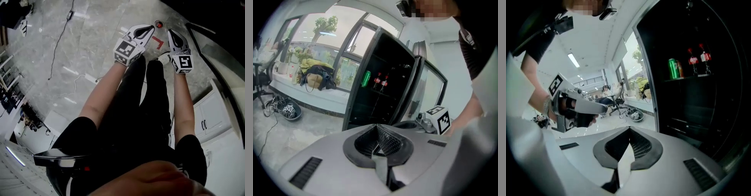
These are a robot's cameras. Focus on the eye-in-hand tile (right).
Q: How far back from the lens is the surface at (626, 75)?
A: 93.2 in
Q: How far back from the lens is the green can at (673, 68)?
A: 10.0 in
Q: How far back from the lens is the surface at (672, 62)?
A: 9.9 in
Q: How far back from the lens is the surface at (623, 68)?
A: 89.7 in
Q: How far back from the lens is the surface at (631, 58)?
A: 69.1 in
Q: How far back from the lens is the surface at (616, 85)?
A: 74.6 in
